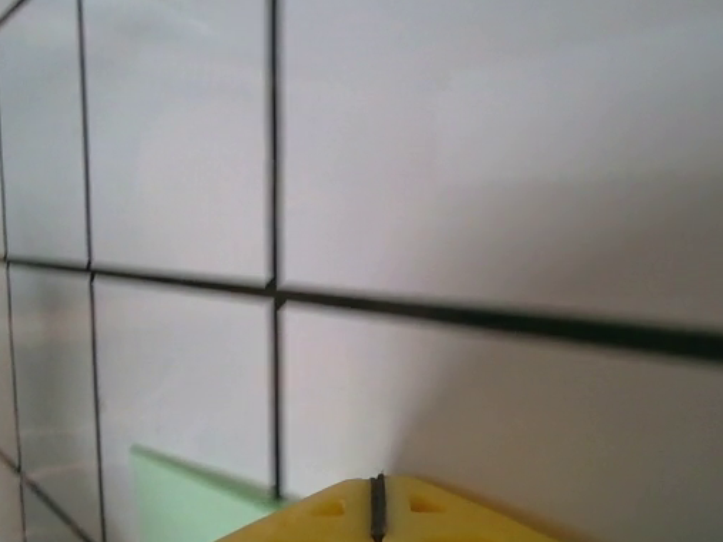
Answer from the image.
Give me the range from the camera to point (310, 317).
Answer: It's roughly 10.8 cm from the lens.
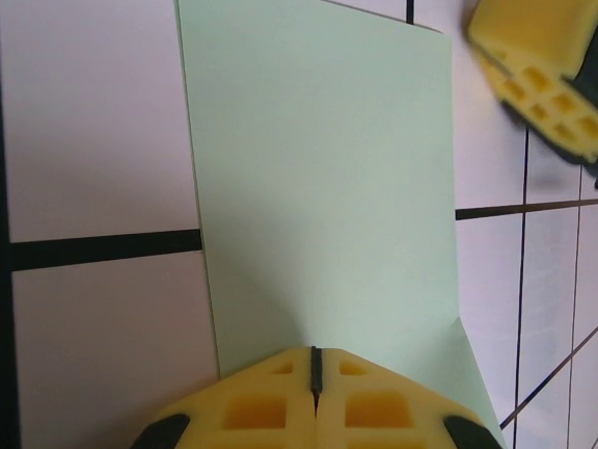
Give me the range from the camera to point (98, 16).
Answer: It's roughly 6.1 cm from the lens.
